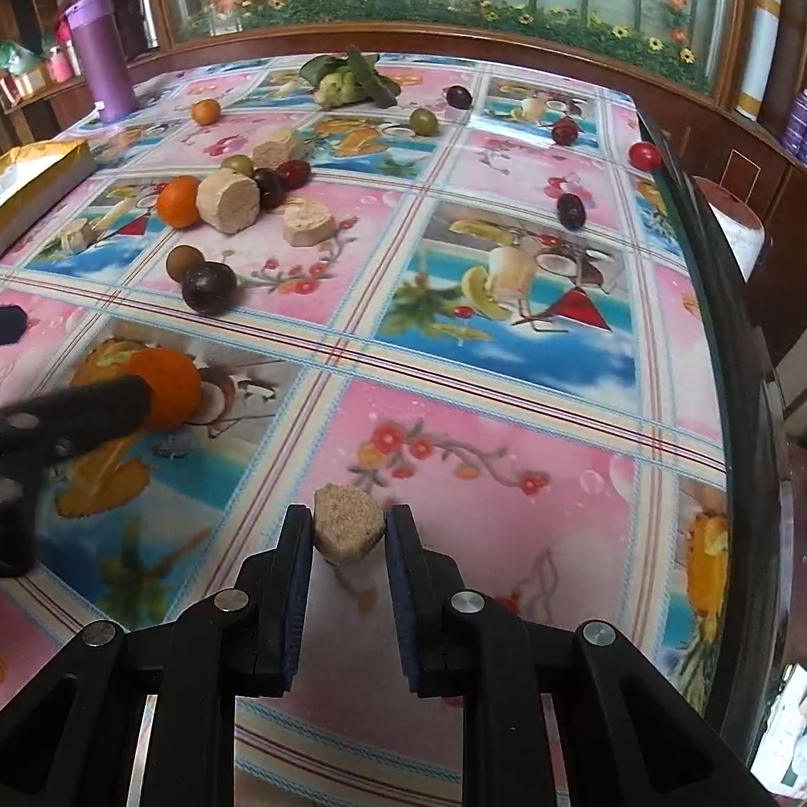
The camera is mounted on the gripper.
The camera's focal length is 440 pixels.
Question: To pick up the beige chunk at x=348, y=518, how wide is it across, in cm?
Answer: 1.8 cm.

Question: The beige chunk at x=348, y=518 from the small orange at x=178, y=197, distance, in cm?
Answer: 22.1 cm.

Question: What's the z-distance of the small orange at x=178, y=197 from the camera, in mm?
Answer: 231 mm.

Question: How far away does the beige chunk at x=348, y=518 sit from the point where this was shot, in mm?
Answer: 112 mm.

